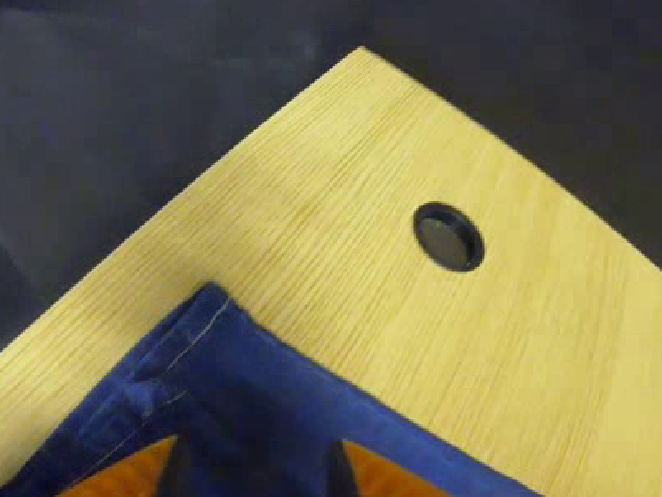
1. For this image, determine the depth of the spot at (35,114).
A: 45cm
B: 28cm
A
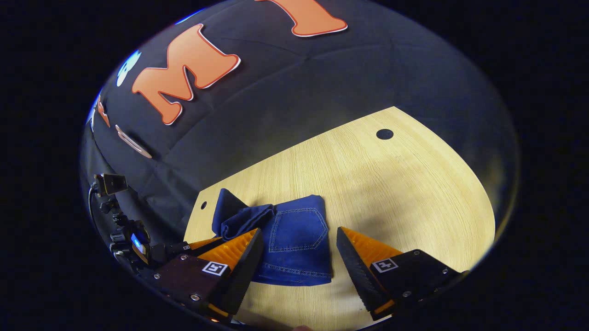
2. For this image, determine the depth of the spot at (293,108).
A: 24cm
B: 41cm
B
